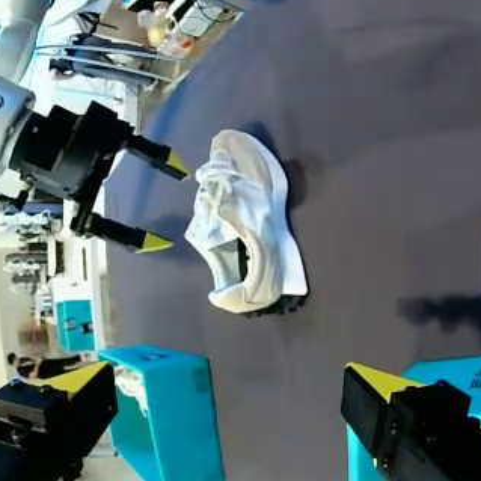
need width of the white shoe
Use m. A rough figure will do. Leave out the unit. 0.14
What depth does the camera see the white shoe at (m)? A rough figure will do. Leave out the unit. 0.38
